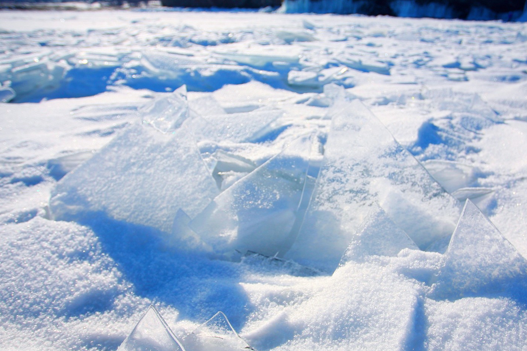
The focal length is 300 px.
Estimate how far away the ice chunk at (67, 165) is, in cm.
108.6
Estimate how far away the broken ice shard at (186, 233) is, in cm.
74.5
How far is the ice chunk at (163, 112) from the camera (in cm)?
125.8
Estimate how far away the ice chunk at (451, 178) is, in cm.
102.4
